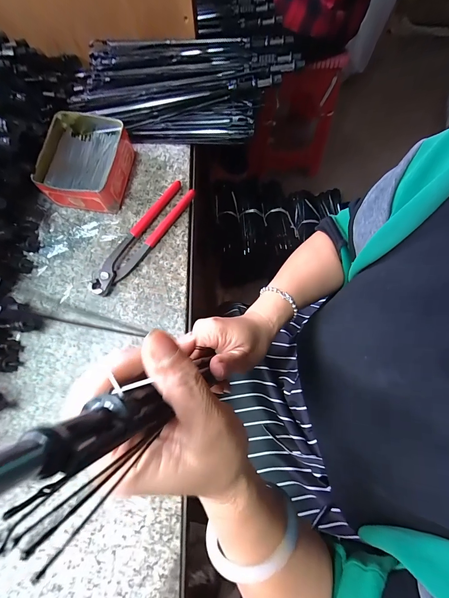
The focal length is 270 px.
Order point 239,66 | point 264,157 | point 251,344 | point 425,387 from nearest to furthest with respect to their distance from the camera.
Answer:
point 425,387, point 251,344, point 239,66, point 264,157

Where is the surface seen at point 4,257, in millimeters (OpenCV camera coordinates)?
(-288, -52, 375)

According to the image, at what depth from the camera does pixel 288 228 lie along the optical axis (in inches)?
42.58

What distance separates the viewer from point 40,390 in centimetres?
33.9

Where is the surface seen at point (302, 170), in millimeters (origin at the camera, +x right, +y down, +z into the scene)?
(399, -643, 1385)

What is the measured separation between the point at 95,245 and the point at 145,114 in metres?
0.210

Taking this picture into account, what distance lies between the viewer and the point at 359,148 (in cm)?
143.1

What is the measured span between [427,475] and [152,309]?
32.0 centimetres

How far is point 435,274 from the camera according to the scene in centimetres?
20.2

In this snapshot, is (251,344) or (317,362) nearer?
(251,344)

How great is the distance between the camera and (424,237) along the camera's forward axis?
0.224m

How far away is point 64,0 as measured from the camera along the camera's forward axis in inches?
17.08

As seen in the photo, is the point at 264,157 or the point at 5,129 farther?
the point at 264,157

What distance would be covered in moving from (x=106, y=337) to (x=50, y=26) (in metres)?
0.505

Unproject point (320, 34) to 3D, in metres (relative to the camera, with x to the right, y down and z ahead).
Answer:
(0.263, -0.715, 0.763)

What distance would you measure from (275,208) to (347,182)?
0.739 meters

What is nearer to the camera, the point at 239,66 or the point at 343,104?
the point at 239,66

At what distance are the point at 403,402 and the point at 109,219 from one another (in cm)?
41.5

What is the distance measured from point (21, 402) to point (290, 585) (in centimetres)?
34.2

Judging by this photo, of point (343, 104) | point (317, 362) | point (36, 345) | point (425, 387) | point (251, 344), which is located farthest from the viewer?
point (343, 104)

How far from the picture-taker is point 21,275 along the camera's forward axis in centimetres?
38.2

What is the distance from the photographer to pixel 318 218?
111.6 centimetres

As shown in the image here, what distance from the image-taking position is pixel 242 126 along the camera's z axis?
0.413m
